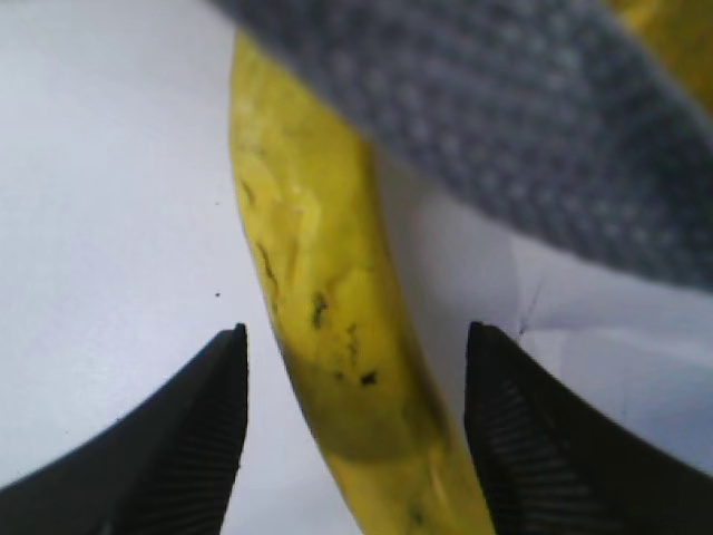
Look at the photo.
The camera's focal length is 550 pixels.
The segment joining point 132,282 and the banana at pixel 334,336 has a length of three inches.
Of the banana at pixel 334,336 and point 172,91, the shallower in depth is the banana at pixel 334,336.
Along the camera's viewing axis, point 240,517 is seven inches out.
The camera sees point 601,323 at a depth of six inches.
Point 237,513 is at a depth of seven inches.
